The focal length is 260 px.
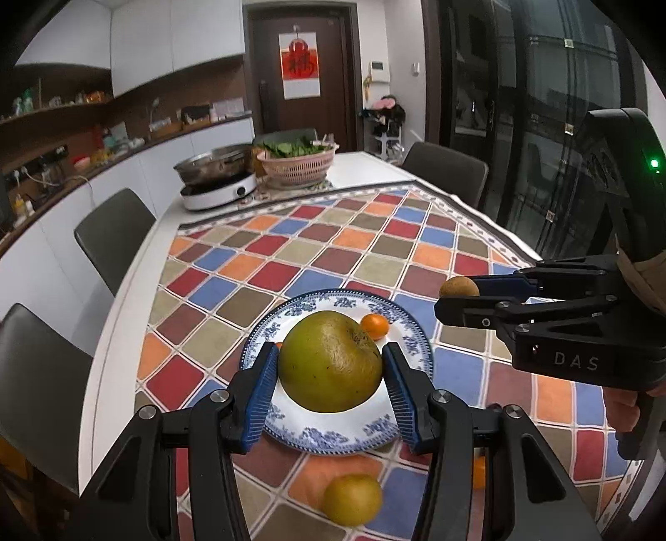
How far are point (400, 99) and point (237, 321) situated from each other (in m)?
2.25

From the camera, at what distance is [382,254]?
1.436 feet

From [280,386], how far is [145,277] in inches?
15.81

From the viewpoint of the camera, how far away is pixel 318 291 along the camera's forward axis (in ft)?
1.16

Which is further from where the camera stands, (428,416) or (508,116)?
(508,116)

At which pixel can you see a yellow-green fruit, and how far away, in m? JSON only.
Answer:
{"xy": [352, 499], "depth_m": 0.136}

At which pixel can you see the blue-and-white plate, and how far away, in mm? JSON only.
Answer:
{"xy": [333, 433], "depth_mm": 210}

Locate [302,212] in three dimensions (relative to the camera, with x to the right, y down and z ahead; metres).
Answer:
(-0.064, -0.167, 0.588)

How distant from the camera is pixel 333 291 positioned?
35.3 centimetres

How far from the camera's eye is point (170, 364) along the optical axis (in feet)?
0.92

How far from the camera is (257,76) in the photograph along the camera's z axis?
5.147 ft

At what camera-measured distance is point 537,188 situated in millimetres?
976

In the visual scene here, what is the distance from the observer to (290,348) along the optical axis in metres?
0.10

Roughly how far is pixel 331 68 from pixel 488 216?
1835 millimetres

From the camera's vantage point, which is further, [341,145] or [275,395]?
[341,145]

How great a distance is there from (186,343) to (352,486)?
0.28 meters

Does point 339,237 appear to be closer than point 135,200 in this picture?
Yes

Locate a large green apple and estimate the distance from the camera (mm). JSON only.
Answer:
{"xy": [330, 361], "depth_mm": 96}

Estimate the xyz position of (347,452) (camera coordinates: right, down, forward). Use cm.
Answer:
(1.5, 15.0, 19.1)

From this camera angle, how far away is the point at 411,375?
3.57 inches
